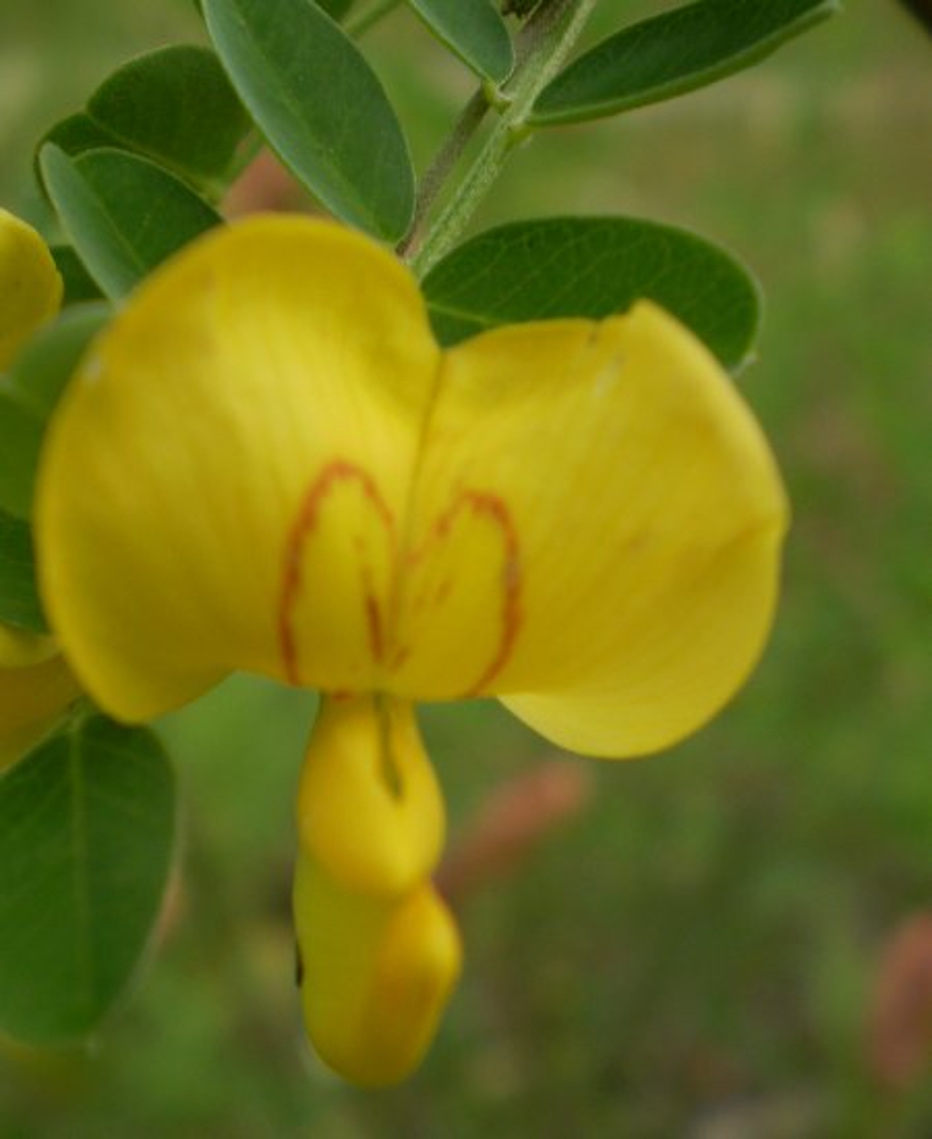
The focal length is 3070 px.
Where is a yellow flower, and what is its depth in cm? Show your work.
Location: (398, 560)
Edges: (100, 342), (659, 746)
Size in the image = √((659 − 100)² + (746 − 342)²) = 690 px
Real size ≈ 2.1 cm
Distance = focal length × real size / size in the image = 3070 × 2.1 / 690 = 9.3 cm
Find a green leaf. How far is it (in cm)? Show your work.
Location: (593, 280)
Edges: (431, 272), (754, 288)
Size in the image = √((754 − 431)² + (288 − 272)²) = 323 px
Real size ≈ 1.1 cm
Distance = focal length × real size / size in the image = 3070 × 1.1 / 323 = 10.5 cm
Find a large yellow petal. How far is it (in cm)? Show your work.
Location: (237, 466)
Edges: (133, 715), (336, 226)
Size in the image = √((336 − 133)² + (715 − 226)²) = 529 px
Real size ≈ 1.6 cm
Distance = focal length × real size / size in the image = 3070 × 1.6 / 529 = 9.3 cm
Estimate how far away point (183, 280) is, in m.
0.09
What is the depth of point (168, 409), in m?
0.09
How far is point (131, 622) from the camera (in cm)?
9.1
